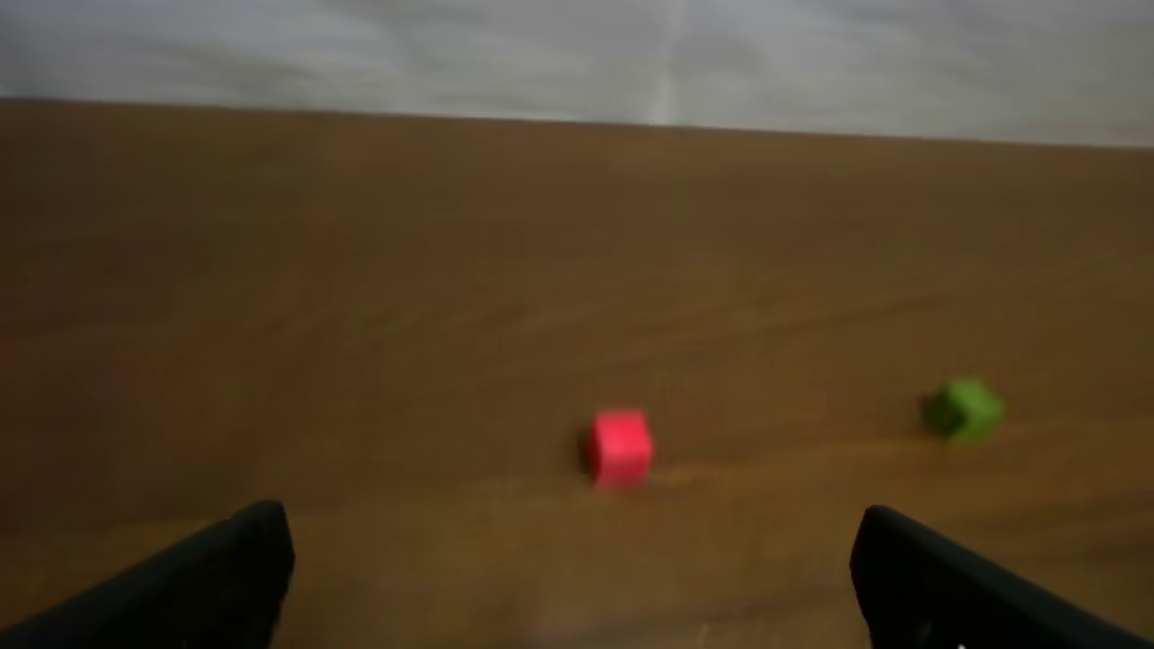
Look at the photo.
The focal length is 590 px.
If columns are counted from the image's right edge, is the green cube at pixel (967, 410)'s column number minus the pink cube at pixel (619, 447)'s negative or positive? Negative
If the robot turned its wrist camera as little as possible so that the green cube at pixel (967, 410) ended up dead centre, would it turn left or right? Right
